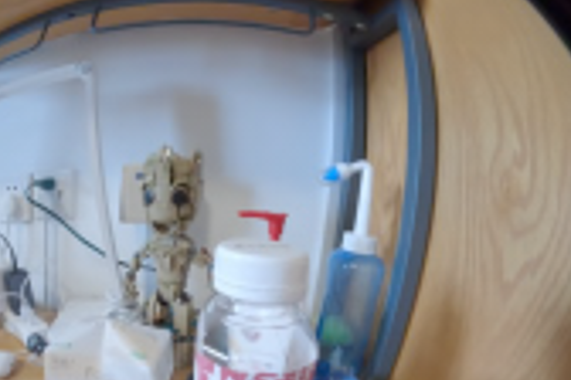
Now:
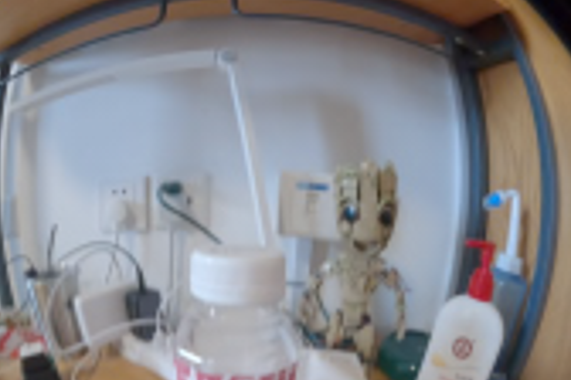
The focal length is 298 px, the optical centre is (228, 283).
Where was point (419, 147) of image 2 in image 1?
[282, 133]
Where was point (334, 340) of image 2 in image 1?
[154, 317]
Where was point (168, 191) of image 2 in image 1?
[42, 186]
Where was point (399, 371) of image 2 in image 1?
hidden
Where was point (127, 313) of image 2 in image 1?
[5, 290]
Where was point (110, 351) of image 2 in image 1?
out of view
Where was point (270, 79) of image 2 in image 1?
[135, 81]
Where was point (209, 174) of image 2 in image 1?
[76, 170]
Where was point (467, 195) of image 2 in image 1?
hidden
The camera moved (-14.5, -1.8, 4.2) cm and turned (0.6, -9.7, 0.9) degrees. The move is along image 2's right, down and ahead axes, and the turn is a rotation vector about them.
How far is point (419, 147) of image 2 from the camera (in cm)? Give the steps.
Same point in image 1: (282, 133)
Lens distortion: too large to triangulate
Estimated depth: about 34.5 cm
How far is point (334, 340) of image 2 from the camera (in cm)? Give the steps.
Same point in image 1: (154, 317)
Lens distortion: too large to triangulate
Estimated depth: about 30.8 cm
